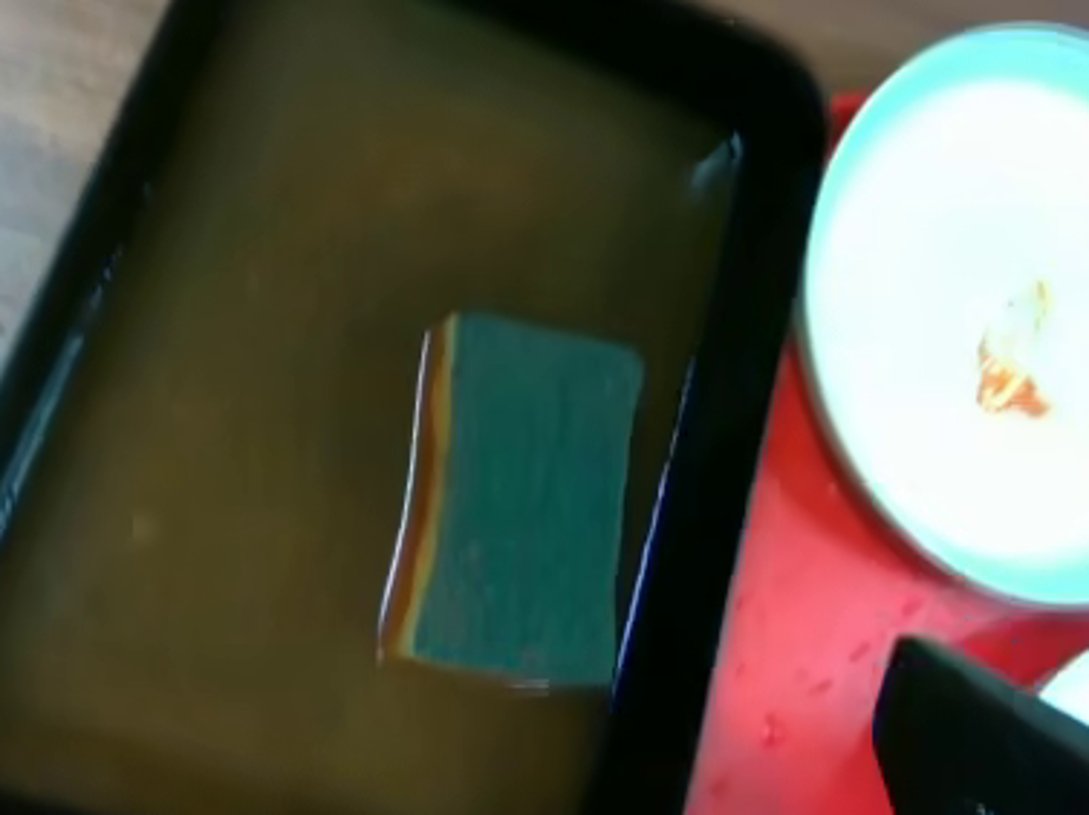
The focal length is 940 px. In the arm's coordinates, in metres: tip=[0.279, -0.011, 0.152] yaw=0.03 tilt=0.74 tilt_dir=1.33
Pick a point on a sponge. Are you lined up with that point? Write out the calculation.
Sponge: at (530, 388)
Going straight down, the gripper lands at: (262, 630)
Error right in the picture ≈ 0.067 m
Error up in the picture ≈ 0.064 m
Picture right, in the arm's axes = (cos(yaw), sin(yaw)) = (cos(0.03), sin(0.03)) = (1.000, 0.030)
Picture up, in the arm's axes = (-sin(yaw), cos(yaw)) = (-0.030, 1.000)
Move = error right × picture right + error up × picture up = 0.067 × (1.000, 0.030) + 0.064 × (-0.030, 1.000) = (0.065, 0.066) m
Target = tip + move = (0.279, -0.011) + (0.065, 0.066) = (0.344, 0.055) m
Length of the move = √(0.065² + 0.066²) = 0.093 m
Lined up (within 0.02 m)? 0.093 ≥ 0.02, so no
